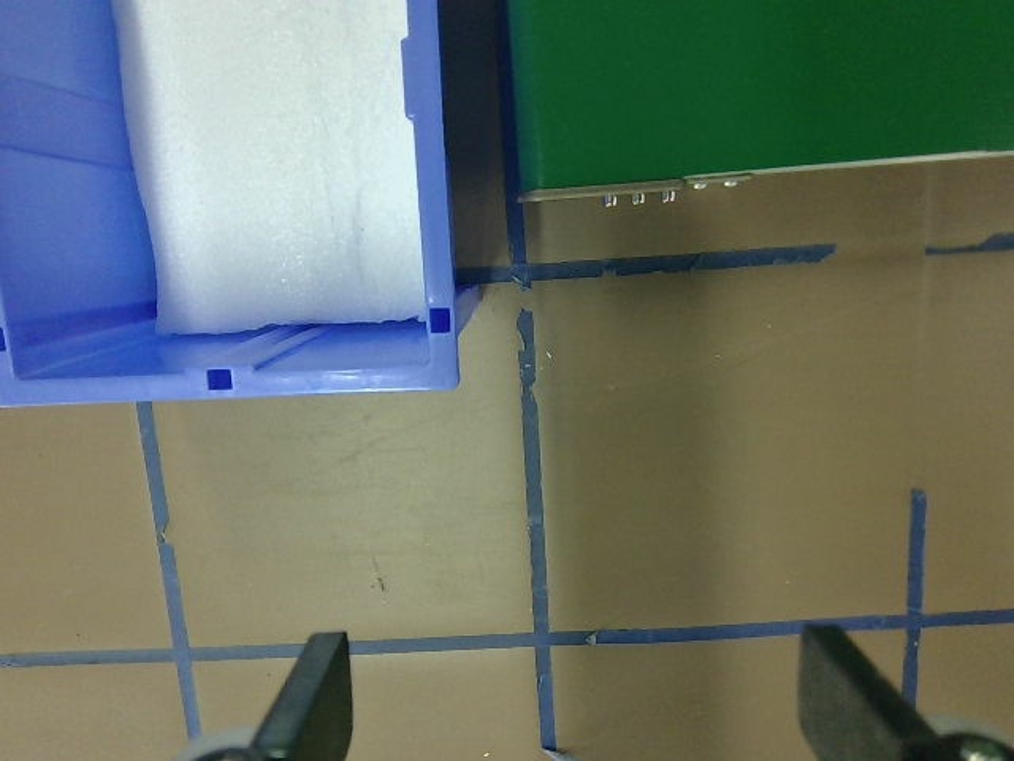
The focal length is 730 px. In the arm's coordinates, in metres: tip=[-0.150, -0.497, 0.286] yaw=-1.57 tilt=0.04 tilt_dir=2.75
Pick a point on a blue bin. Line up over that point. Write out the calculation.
Blue bin: pixel (80, 340)
Spot straight below the gripper: (542, 405)
Error right in the image ≈ -0.225 m
Error up in the image ≈ 0.053 m
Image right, in the arm's axes = (cos(yaw), sin(yaw)) = (cos(-1.57), sin(-1.57)) = (0.001, -1.000)
Image up, in the arm's axes = (-sin(yaw), cos(yaw)) = (1.000, 0.001)
Move = error right × image right + error up × image up = -0.225 × (0.001, -1.000) + 0.053 × (1.000, 0.001) = (0.053, 0.225) m
New position = tip + move = (-0.150, -0.497) + (0.053, 0.225) = (-0.097, -0.272) m
Distance to move = √(0.053² + 0.225²) = 0.231 m
Lined up to begin with (within 0.02 m)? 0.231 ≥ 0.02, so no
